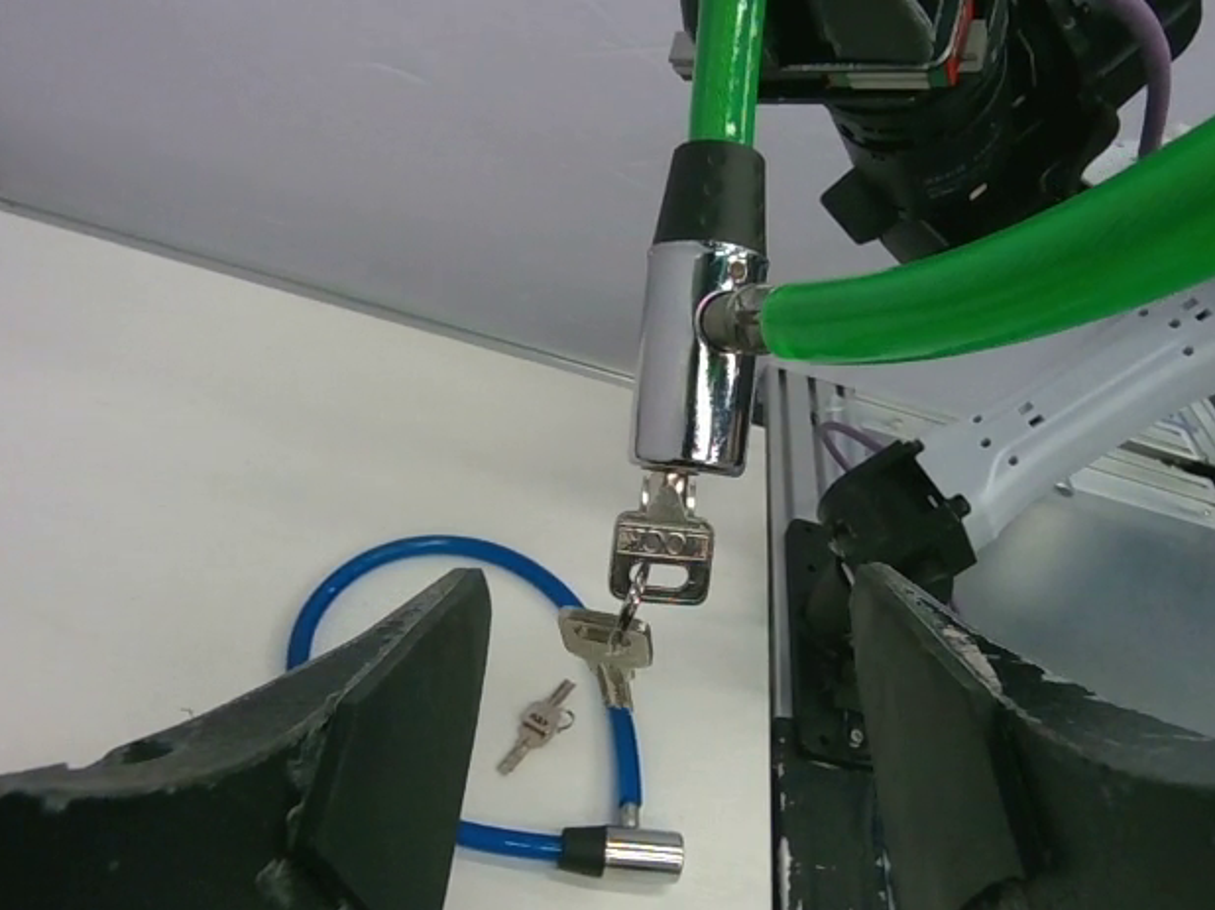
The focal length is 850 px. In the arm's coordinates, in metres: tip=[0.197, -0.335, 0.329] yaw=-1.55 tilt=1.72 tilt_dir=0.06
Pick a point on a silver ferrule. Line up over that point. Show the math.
Silver ferrule: pixel (694, 382)
Where the gripper would land: (671, 580)
Offset right in the image: about -0.004 m
Offset up in the image: about 0.020 m
Image right, in the arm's axes = (cos(yaw), sin(yaw)) = (cos(-1.55), sin(-1.55)) = (0.021, -1.000)
Image up, in the arm's axes = (-sin(yaw), cos(yaw)) = (1.000, 0.021)
Move = offset right * image right + offset up * image up = -0.004 * (0.021, -1.000) + 0.020 * (1.000, 0.021) = (0.020, 0.004) m
New position = tip + move = (0.197, -0.335) + (0.020, 0.004) = (0.217, -0.331) m
Length of the move = sqrt(0.020^2 + 0.004^2) = 0.02040 m
Lined up already (within 0.02 m)? 0.02040 >= 0.02, so no
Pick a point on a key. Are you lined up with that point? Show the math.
Key: pixel (543, 718)
Where the gripper would land: (671, 580)
Offset right in the image: about 0.006 m (measured parallel to the ground, though from here the point appears left of the landing spot)
Offset up in the image: about 0.167 m (measured parallel to the ground, though from here the point appears below the landing spot)
Image right, in the arm's axes = (cos(yaw), sin(yaw)) = (cos(-1.55), sin(-1.55)) = (0.021, -1.000)
Image up, in the arm's axes = (-sin(yaw), cos(yaw)) = (1.000, 0.021)
Move = offset right * image right + offset up * image up = 0.006 * (0.021, -1.000) + 0.167 * (1.000, 0.021) = (0.167, -0.002) m
New position = tip + move = (0.197, -0.335) + (0.167, -0.002) = (0.364, -0.337) m
Length of the move = sqrt(0.167^2 + (-0.002)^2) = 0.167 m
Lined up (within 0.02 m)? 0.167 >= 0.02, so no
